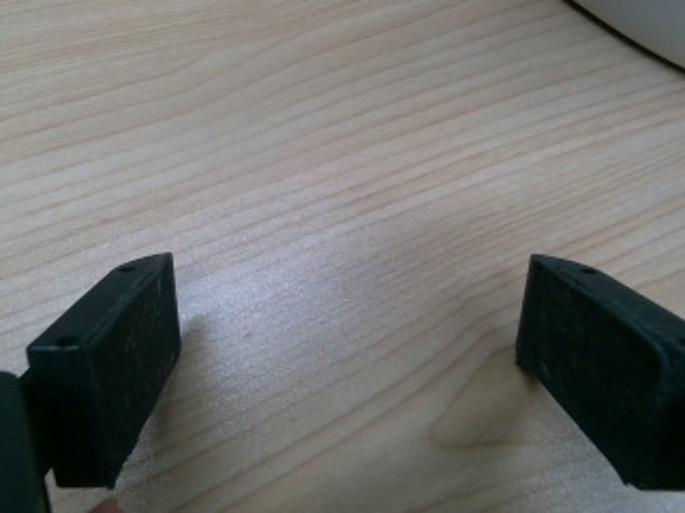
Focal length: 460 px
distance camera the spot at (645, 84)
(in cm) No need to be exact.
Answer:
roughly 15cm
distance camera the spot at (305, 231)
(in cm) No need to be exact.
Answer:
roughly 12cm
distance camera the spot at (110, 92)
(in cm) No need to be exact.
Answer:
roughly 13cm
